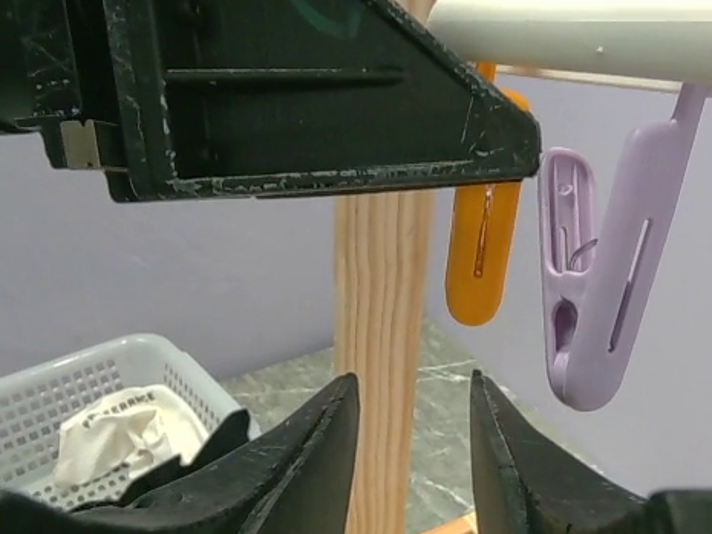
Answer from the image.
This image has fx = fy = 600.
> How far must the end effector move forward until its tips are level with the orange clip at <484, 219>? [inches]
1.2in
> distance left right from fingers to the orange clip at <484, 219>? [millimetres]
right by 18mm
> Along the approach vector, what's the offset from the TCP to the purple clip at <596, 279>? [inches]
0.2in
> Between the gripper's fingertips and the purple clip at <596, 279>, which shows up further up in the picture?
the purple clip at <596, 279>
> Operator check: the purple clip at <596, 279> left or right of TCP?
right
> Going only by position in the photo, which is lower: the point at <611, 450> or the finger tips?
the point at <611, 450>
